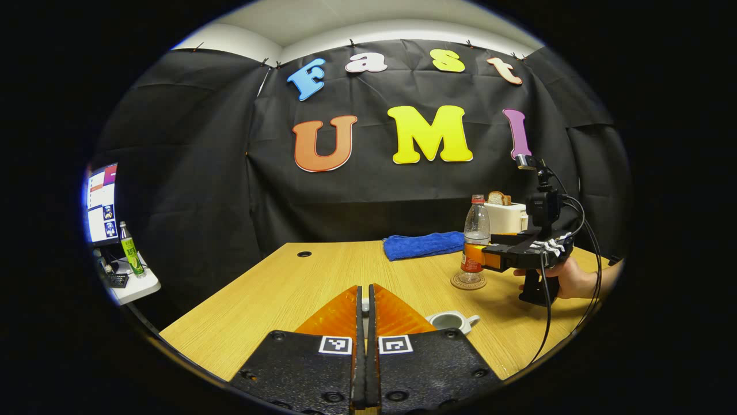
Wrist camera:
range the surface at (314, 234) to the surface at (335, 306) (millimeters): 728
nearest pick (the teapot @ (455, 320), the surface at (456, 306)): teapot @ (455, 320)
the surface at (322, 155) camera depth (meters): 0.761
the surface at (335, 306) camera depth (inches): 4.4
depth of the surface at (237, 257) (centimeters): 66.9
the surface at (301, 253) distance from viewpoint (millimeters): 611
